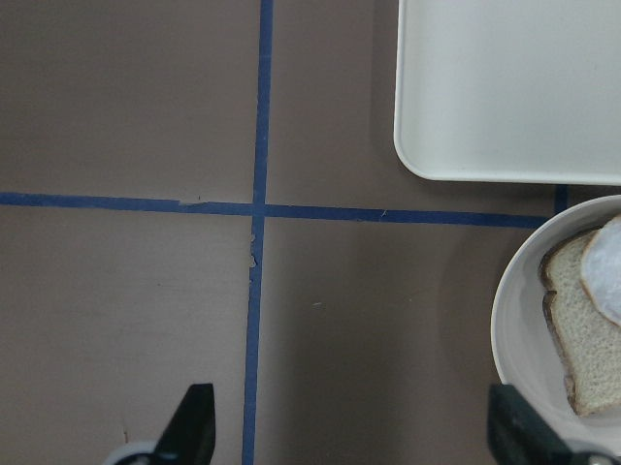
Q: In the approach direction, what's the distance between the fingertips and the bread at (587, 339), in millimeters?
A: About 180 mm along the axis.
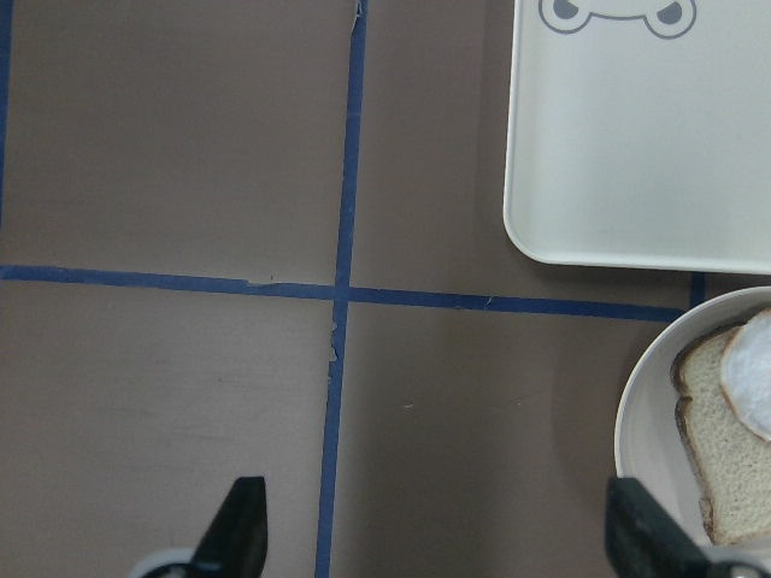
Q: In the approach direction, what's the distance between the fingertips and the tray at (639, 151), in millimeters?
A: About 230 mm along the axis.
